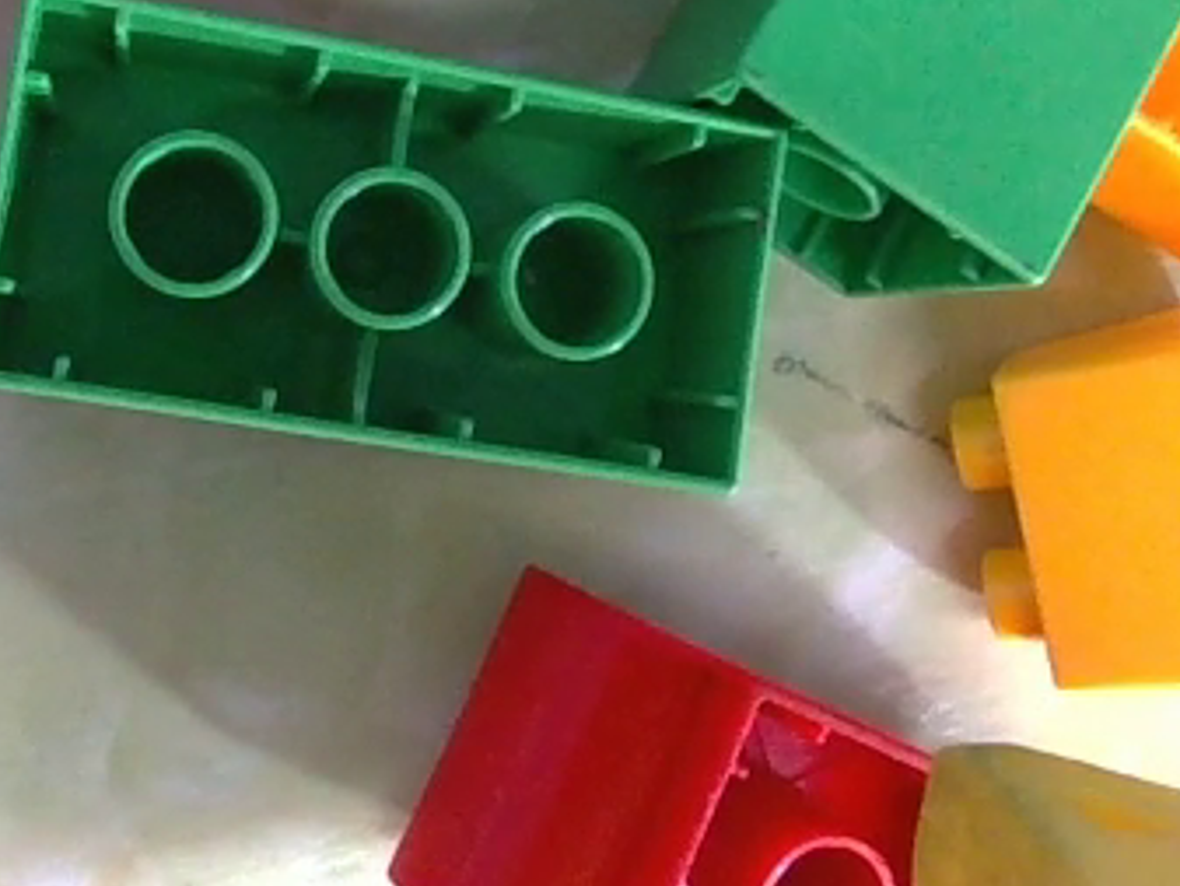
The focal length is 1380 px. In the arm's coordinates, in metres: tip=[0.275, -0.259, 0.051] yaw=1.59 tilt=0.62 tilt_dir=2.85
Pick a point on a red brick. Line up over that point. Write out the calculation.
Red brick: pixel (695, 877)
Where the gripper would land: (349, 636)
Error right in the image ~ 0.028 m
Error up in the image ~ -0.018 m
Image right, in the arm's axes = (cos(yaw), sin(yaw)) = (cos(1.59), sin(1.59)) = (-0.019, 1.000)
Image up, in the arm's axes = (-sin(yaw), cos(yaw)) = (-1.000, -0.019)
Move = error right * image right + error up * image up = 0.028 * (-0.019, 1.000) + (-0.018) * (-1.000, -0.019) = (0.017, 0.028) m
Target = tip + move = (0.275, -0.259) + (0.017, 0.028) = (0.292, -0.231) m
Distance to move = sqrt(0.017**2 + 0.028**2) = 0.033 m
Lined up before the move (within 0.02 m)? 0.033 >= 0.02, so no
